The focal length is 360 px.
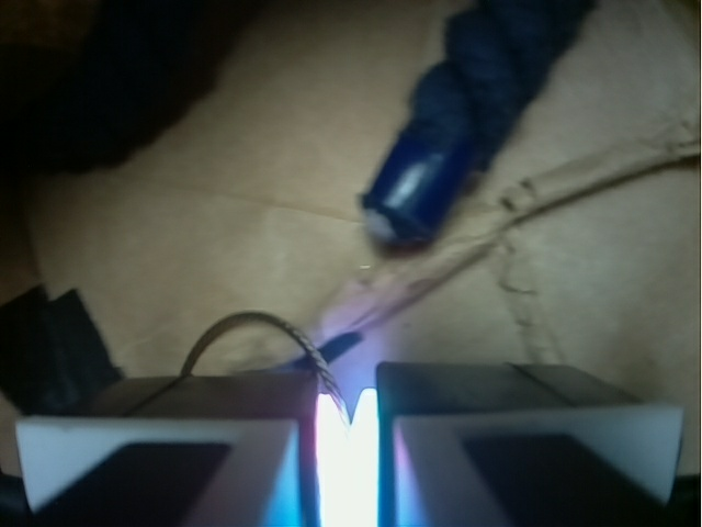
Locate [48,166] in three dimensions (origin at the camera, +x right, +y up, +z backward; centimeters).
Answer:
(-7.1, 2.6, -8.5)

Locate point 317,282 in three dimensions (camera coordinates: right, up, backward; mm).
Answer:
(-3, -3, -69)

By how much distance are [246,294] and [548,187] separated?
58mm

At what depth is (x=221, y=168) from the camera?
7.7 cm

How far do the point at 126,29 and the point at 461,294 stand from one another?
0.08 metres

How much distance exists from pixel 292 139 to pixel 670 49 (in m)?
0.07

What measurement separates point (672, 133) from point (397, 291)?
0.06m

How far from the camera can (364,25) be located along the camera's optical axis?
7.2 centimetres

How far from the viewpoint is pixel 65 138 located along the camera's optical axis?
0.246ft

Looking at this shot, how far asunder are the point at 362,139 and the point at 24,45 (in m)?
0.09

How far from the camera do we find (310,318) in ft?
0.23

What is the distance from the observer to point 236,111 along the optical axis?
0.08 metres

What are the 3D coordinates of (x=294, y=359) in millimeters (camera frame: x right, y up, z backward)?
(-7, -17, -68)

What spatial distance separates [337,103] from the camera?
0.236 feet

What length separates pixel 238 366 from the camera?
0.07 meters

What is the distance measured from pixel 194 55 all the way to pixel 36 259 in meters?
0.06

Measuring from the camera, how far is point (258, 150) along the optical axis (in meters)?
0.07

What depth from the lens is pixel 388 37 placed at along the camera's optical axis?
7.0cm
